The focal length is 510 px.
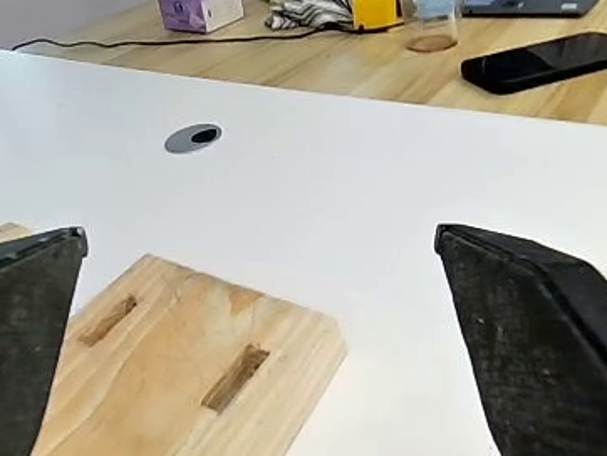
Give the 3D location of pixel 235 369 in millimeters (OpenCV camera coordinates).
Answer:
(-31, 64, 227)

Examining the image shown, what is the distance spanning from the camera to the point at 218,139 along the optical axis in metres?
0.498

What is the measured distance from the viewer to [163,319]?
251 millimetres

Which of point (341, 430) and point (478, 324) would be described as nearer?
point (478, 324)

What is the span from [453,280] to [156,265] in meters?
0.220

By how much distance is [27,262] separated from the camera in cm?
7.4

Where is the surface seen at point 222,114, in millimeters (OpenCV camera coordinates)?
(-88, -123, 543)

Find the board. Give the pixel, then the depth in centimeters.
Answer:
(158, 426), 20.4 centimeters

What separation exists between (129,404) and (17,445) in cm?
15.2

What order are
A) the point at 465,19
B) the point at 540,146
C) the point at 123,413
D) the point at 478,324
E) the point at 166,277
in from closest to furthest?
the point at 478,324
the point at 123,413
the point at 166,277
the point at 540,146
the point at 465,19

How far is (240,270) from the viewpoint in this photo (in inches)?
13.22

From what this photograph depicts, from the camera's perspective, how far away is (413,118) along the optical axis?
1.530 ft

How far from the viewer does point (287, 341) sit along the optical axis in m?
0.240

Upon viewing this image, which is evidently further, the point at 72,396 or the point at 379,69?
the point at 379,69

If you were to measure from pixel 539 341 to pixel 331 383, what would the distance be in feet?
0.625

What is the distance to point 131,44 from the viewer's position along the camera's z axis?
0.905 meters

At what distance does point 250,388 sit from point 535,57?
0.479 m

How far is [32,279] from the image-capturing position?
0.248 feet
